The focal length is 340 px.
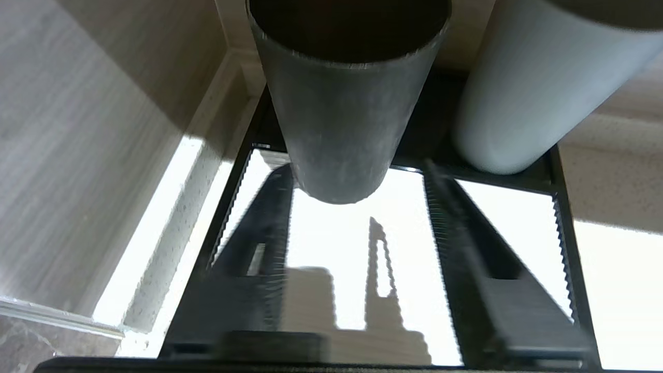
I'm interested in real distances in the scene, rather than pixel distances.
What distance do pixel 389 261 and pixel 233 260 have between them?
121 mm

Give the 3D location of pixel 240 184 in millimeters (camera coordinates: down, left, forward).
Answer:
(-4, 57, 214)

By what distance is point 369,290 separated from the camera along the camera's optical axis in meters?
0.181

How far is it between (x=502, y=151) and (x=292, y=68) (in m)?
0.150

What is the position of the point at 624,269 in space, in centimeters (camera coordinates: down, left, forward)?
(6.3, -23.4, 26.5)

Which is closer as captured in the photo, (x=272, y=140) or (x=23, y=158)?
(x=23, y=158)

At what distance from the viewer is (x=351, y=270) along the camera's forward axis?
0.186 metres

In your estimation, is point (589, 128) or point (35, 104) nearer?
point (35, 104)

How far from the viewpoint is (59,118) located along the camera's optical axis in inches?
5.98

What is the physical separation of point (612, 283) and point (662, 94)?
15.6 centimetres

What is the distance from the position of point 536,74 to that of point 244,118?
24.6cm

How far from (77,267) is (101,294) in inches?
1.15

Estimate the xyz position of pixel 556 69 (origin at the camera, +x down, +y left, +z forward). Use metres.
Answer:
(-0.055, -0.103, 0.153)

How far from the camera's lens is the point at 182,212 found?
0.245 meters

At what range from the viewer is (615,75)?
5.76 inches

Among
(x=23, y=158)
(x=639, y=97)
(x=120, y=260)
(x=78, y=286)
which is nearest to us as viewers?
(x=23, y=158)

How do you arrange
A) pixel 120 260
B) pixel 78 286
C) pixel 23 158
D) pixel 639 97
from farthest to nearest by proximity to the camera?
pixel 639 97 → pixel 120 260 → pixel 78 286 → pixel 23 158

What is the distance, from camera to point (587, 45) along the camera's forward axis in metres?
0.138

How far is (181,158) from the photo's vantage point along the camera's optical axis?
253 millimetres

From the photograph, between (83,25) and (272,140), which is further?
(272,140)

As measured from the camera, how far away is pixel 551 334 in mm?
67

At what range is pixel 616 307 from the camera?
253mm

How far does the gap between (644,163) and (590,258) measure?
0.369 ft
